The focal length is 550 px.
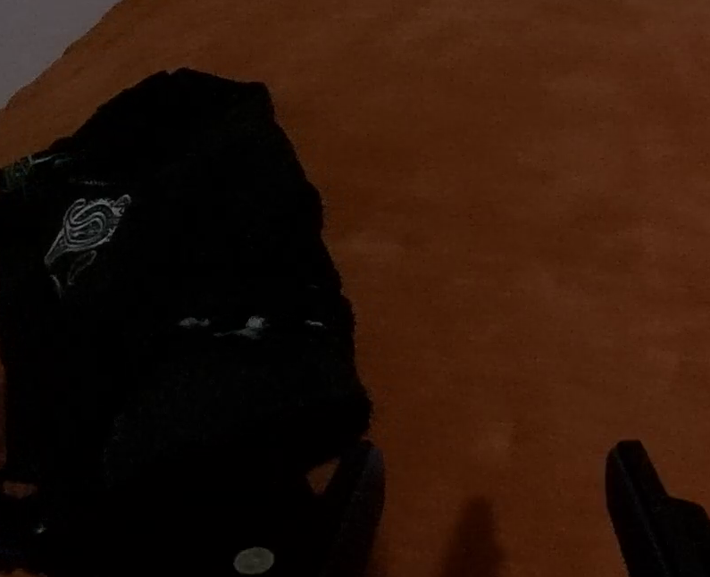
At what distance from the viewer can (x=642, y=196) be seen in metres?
0.23

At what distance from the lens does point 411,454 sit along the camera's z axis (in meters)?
0.19

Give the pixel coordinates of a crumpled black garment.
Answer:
(168, 276)

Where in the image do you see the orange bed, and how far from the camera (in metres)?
[678, 243], 0.211 metres

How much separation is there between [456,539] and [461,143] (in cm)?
21.5

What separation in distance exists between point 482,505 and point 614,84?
0.876 ft

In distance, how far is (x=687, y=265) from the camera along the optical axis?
20.2 cm

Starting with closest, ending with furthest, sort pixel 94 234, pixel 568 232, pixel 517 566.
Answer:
pixel 517 566
pixel 568 232
pixel 94 234

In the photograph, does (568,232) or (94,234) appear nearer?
(568,232)

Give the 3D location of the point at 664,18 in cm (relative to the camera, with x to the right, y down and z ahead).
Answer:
(22.7, -21.8, 34.2)

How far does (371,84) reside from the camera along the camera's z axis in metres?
0.38

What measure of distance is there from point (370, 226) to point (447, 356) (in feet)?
0.30

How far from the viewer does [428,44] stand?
399 millimetres

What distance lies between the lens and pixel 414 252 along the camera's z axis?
0.26m

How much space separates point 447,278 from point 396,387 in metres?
0.06

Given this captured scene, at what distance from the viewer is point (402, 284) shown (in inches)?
9.71

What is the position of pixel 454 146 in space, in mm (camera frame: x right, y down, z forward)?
(54, -81, 301)

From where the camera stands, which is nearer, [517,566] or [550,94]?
[517,566]

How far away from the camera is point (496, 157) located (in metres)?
0.28
